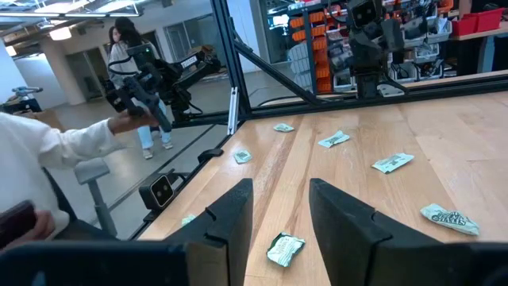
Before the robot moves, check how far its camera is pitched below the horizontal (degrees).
23°
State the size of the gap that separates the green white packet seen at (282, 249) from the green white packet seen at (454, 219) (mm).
142 millimetres
